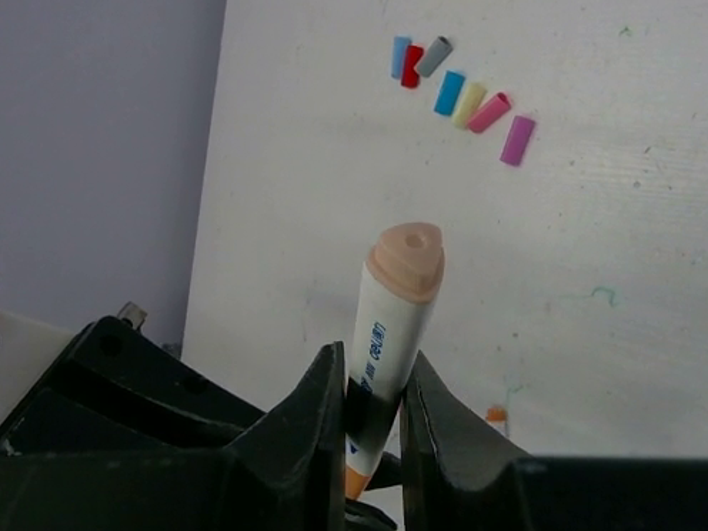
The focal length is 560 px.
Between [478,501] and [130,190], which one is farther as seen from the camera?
[130,190]

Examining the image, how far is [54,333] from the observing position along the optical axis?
0.661 feet

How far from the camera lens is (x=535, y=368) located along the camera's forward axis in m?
0.339

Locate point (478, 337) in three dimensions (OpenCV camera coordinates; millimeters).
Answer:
(84, 48, 373)

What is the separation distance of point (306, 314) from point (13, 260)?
0.365 m

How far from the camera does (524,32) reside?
0.351m

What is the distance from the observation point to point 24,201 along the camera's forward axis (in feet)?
2.099

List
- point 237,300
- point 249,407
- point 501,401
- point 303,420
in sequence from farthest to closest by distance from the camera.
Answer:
point 237,300, point 501,401, point 249,407, point 303,420

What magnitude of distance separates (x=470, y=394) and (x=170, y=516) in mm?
364

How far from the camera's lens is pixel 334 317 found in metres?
0.491

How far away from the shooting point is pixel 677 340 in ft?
0.910

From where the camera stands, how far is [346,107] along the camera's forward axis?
0.487m

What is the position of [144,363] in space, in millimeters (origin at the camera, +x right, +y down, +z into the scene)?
(-71, 33, 194)

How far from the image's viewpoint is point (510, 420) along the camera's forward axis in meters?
0.352

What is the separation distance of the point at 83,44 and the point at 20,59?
6.6 cm

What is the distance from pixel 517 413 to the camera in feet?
1.143

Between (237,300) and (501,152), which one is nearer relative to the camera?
(501,152)

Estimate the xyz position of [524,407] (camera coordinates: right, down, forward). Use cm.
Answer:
(10.6, 8.8, 34.4)

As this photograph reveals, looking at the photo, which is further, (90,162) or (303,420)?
(90,162)

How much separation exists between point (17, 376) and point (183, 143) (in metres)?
0.588

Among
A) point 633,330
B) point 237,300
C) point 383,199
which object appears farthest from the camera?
point 237,300

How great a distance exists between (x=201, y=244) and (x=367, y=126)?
312 mm

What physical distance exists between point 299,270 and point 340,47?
8.08 inches
